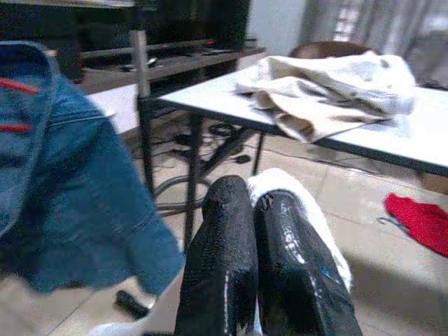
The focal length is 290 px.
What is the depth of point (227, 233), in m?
0.06
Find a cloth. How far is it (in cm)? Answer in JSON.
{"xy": [319, 98], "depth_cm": 63.1}
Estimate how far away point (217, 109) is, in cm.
59.1
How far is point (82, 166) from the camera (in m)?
0.32
